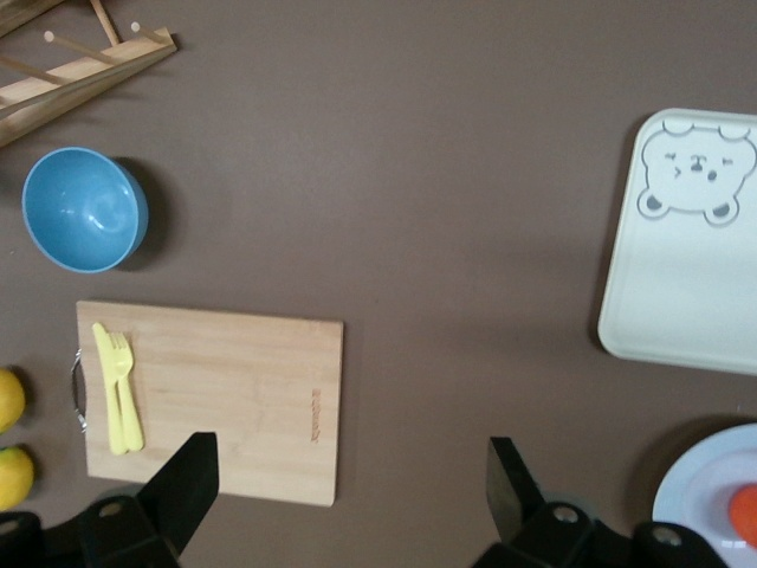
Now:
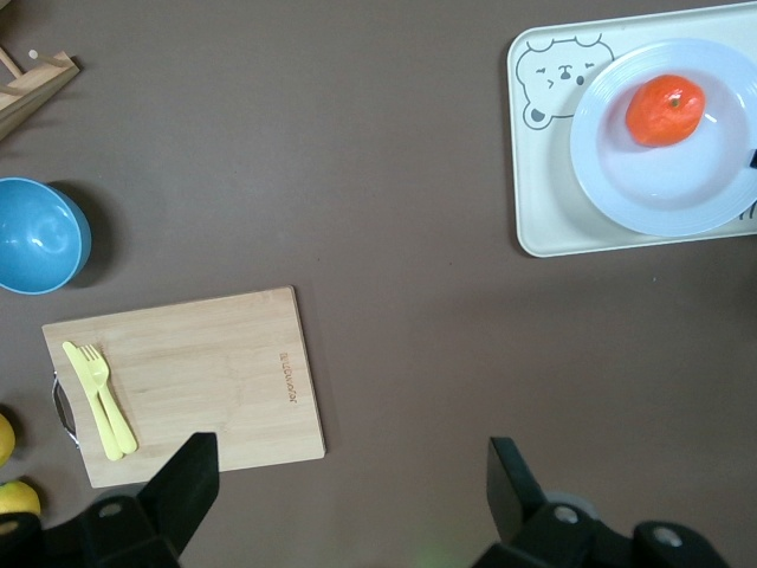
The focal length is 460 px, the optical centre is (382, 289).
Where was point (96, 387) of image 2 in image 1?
[116, 376]
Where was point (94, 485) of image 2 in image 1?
[90, 473]
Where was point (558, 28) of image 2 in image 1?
[702, 115]
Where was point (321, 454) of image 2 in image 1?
[329, 502]
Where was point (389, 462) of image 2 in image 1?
[398, 526]
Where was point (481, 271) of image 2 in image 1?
[548, 354]
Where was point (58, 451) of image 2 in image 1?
[63, 428]
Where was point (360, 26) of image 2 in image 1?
[483, 65]
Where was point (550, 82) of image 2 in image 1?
[677, 170]
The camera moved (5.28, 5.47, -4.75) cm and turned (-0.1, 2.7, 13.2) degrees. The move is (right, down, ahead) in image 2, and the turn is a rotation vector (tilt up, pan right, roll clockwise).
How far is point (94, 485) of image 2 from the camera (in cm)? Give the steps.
Match in image 1: (90, 473)
Lens distortion: small
Corrected for the turn = (90, 473) rotated by (0.1, -2.7, -13.2) degrees = (111, 544)
Parallax in y = 544 - 485 = 59 px
Pixels from centre = 544 - 289 = 255 px
Depth = (focal length * move down - pixels from centre * move ahead) / parallax = (460 * 5.47 - 255 * (-4.75)) / 59 = (2516.2 - (-1211.25)) / 59 = 3727.45 / 59 = 63.2 cm
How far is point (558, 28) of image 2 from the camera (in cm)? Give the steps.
Match in image 1: (702, 115)
Lens distortion: small
Corrected for the turn = (702, 115) rotated by (0.1, -2.7, -13.2) degrees = (625, 55)
Parallax in x = 625 - 558 = 67 px
Pixels from centre = 625 - 382 = 243 px
Depth = (focal length * move right - pixels from centre * move ahead) / parallax = (460 * 5.28 - 243 * (-4.75)) / 67 = (2428.8 - (-1154.25)) / 67 = 3583.05 / 67 = 53.5 cm
